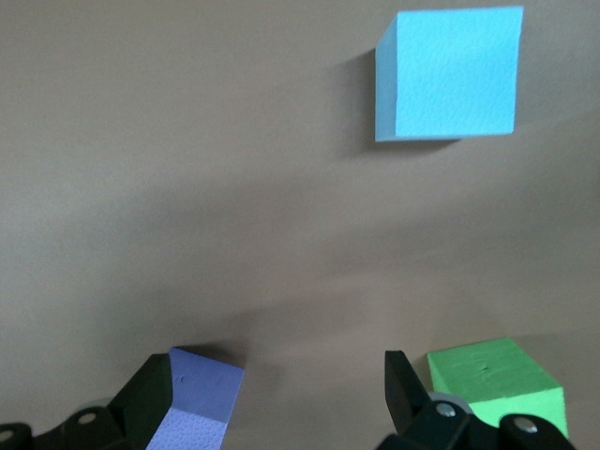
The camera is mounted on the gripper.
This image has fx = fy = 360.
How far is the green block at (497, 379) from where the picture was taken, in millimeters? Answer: Approx. 237 mm
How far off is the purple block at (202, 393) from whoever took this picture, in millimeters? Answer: Approx. 244 mm
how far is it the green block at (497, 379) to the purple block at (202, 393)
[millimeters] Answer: Approx. 196 mm
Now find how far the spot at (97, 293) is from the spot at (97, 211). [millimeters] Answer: Approx. 63 mm
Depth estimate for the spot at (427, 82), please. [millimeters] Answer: Approx. 180 mm
